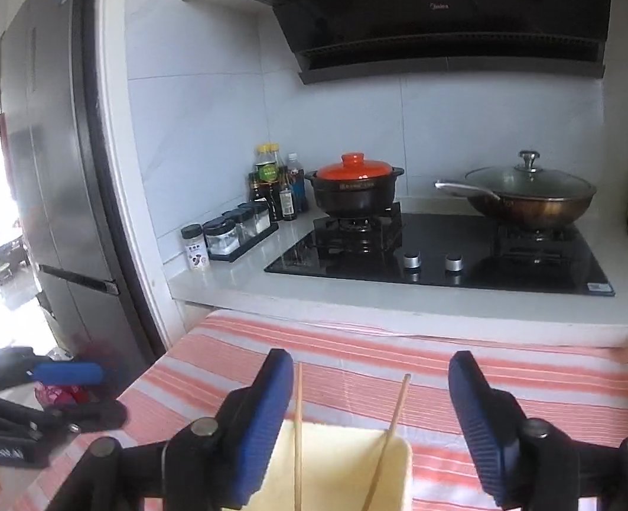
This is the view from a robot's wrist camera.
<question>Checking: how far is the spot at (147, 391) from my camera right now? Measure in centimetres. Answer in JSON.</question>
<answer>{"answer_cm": 57.4}</answer>
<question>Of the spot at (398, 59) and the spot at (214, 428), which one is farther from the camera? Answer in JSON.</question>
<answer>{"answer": "spot at (398, 59)"}</answer>
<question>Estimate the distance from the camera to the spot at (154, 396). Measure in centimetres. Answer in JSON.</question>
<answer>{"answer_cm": 55.9}</answer>
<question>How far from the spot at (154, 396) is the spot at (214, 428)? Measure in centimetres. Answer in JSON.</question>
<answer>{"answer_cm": 58.1}</answer>
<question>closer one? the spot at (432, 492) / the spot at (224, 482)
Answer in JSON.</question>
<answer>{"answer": "spot at (224, 482)"}</answer>
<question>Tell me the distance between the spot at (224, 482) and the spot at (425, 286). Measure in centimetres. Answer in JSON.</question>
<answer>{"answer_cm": 64.9}</answer>
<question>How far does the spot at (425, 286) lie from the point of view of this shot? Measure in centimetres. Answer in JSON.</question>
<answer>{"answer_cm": 67.4}</answer>
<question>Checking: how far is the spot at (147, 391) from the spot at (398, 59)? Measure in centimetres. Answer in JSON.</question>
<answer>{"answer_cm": 99.2}</answer>
